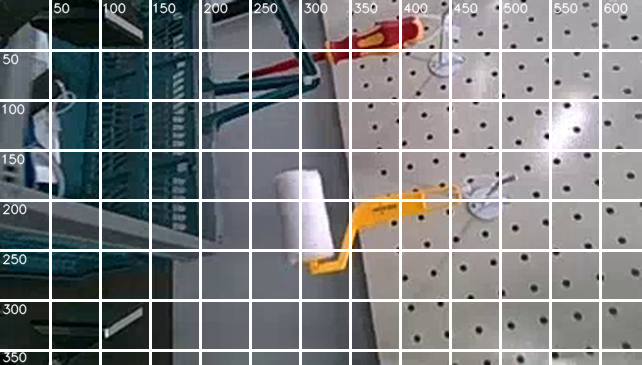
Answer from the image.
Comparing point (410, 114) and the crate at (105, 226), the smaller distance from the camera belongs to the crate at (105, 226).
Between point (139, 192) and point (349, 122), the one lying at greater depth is point (349, 122).
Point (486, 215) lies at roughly 39 cm from the camera.
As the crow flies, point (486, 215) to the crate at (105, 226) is 33 cm.
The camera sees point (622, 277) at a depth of 35 cm.
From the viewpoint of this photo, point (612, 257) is 35 cm away.
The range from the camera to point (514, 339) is 36 cm.
